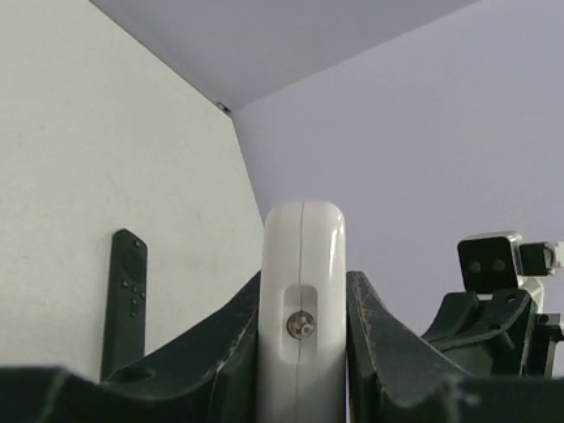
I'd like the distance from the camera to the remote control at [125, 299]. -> approx. 451 mm
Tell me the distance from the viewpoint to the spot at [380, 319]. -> approx. 99 mm
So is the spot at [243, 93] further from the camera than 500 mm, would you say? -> yes
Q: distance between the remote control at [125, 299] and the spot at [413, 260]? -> approx. 514 mm
